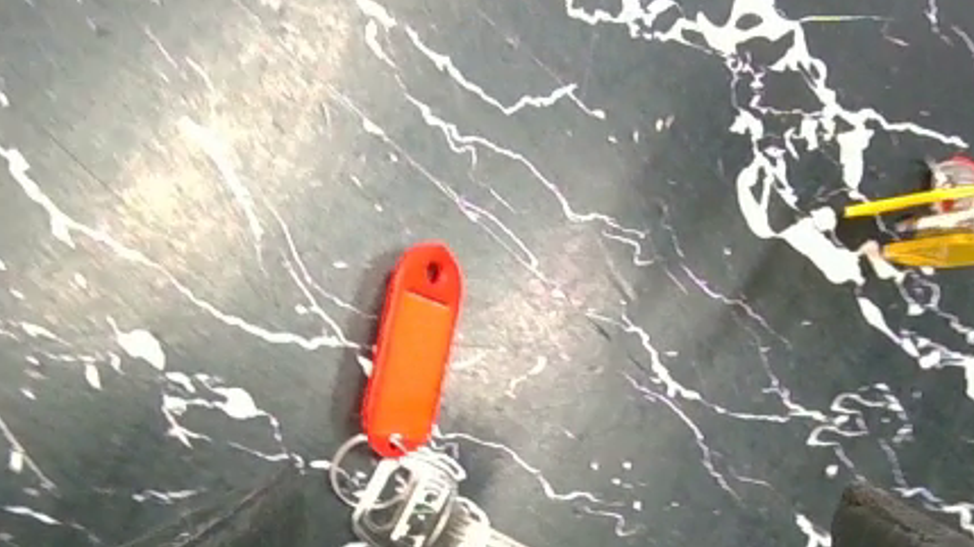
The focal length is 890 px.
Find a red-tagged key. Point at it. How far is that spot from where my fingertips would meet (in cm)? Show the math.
Where the fingertips would meet: at (558, 498), depth ≈ 14.9 cm
Red-tagged key: at (427, 287), depth ≈ 20.2 cm
Forward = object depth − fingertip depth = 20.2 − 14.9 = 5.3 cm
Right of the fingertips ≈ -3.0 cm
Down from the fingertips ≈ -4.1 cm
Straight-line distance = √(forward² + right² + down²) = √(5.3² + (-3.0)² + (-4.1)²) = 7.3 cm
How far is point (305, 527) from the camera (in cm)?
15.3
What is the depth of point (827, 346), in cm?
26.1
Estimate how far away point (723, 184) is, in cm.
24.4
